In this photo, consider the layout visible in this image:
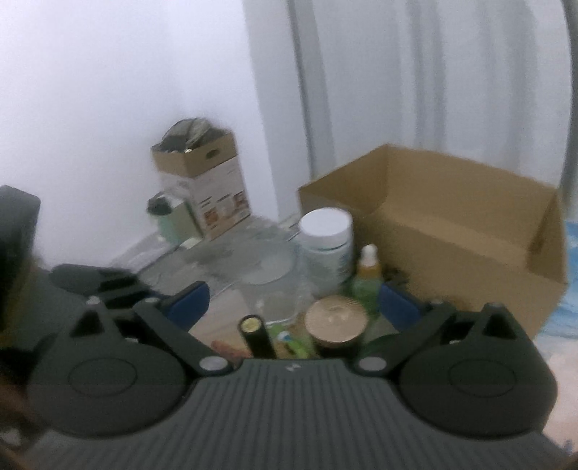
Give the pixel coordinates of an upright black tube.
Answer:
(256, 336)

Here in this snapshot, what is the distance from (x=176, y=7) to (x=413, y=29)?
1.216m

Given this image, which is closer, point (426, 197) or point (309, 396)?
point (309, 396)

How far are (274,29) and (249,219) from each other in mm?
998

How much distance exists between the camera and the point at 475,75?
0.697 m

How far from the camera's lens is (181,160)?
112.1 centimetres

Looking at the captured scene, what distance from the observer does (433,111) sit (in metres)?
0.902

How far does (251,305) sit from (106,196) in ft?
4.517

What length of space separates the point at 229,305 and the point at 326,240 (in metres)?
0.170

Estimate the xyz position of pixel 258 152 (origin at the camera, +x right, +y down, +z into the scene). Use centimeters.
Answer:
(-14.7, -32.3, 122.3)

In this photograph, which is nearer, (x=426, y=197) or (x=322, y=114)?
(x=426, y=197)

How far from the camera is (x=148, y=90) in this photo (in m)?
1.218

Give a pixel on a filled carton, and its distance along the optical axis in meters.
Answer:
(202, 169), 1.192 meters

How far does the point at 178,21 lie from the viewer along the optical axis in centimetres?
106.8

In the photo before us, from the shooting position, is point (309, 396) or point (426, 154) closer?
point (309, 396)

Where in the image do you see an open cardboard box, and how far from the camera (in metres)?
(451,216), 0.374 metres

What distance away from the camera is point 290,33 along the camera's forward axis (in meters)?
1.047

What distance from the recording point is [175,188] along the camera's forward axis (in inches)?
50.92

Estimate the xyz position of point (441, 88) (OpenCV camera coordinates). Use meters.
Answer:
(0.593, -0.520, 0.828)

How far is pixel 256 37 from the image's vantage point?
0.928 m
